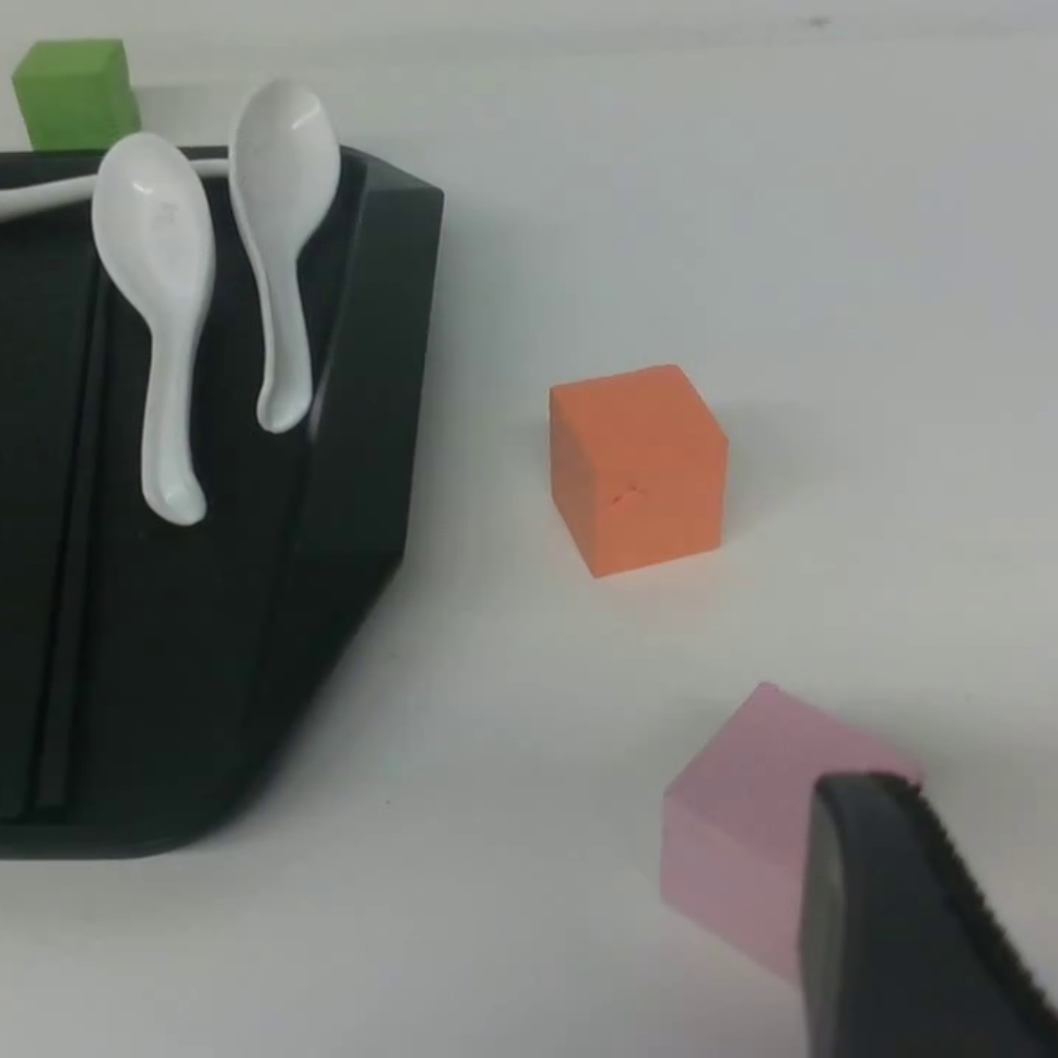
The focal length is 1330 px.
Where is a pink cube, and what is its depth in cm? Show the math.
Location: (756, 825)
Endpoints: (702, 926), (838, 718)
Size in the image = √((838 - 702)² + (926 - 718)²) = 249 px
Real size ≈ 4.8 cm
Depth = focal length × real size / size in the image = 1330 × 4.8 / 249 = 25.6 cm
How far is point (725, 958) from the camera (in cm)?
25.7
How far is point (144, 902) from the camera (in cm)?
27.5
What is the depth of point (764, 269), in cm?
45.0
